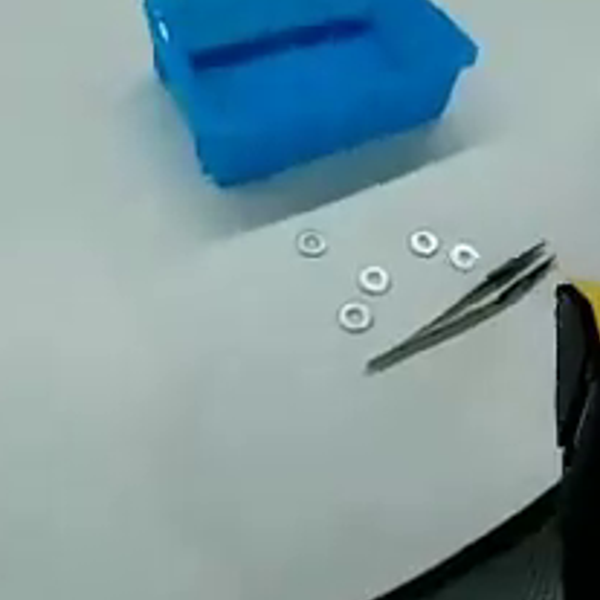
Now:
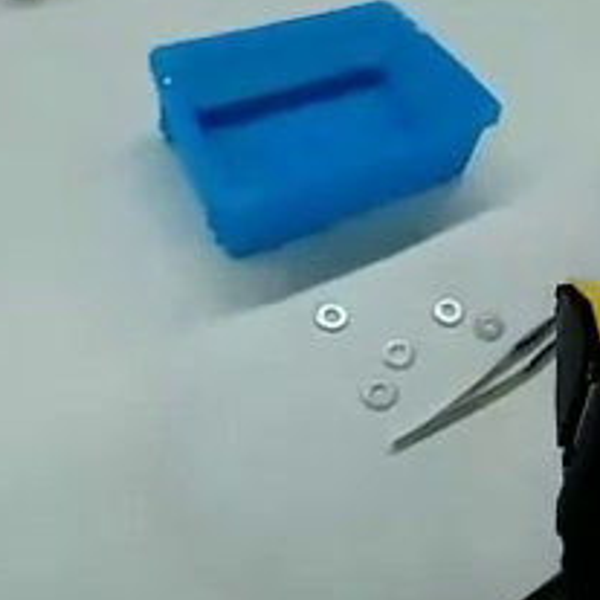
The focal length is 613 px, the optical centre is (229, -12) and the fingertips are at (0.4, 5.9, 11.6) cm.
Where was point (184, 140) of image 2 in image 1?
[176, 80]
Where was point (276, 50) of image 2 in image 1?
out of view
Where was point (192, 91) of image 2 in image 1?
[185, 34]
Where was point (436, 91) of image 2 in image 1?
[419, 36]
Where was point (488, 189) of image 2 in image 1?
[465, 130]
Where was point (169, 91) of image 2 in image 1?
[163, 33]
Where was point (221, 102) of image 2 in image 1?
[213, 45]
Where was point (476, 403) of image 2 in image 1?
[449, 330]
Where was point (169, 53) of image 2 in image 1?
out of view
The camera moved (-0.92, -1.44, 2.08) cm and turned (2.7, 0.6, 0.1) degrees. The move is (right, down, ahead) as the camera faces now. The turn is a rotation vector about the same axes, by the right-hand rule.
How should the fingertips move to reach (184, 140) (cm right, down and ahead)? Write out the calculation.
Same point in image 1: (176, 80)
Lens distortion: too large to triangulate
Depth by eye ≈ 28.5 cm
Right of the camera ≈ -2.2 cm
Down from the camera ≈ 7.3 cm
Offset = (right, down, depth) - fingertips = (-2.2, 7.3, 28.5) - (0.4, 5.9, 11.6) = (-2.6, 1.4, 16.9) cm
Would closing now pinch that exact spot? no
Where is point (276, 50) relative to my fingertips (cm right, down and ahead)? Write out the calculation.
Same point in image 1: out of view, so can't triangulate
Depth by eye ≈ 37.0 cm
Right of the camera = (x - centre x) × depth / focal length = (276 - 229) × 37.0 / 613 = 2.8 cm
Down from the camera = (y - centre y) × depth / focal length = (50 - (-12)) × 37.0 / 613 = 3.7 cm
Offset = (right, down, depth) - fingertips = (2.8, 3.7, 37.0) - (0.4, 5.9, 11.6) = (2.4, -2.2, 25.4) cm
Would closing now pinch that exact spot? no
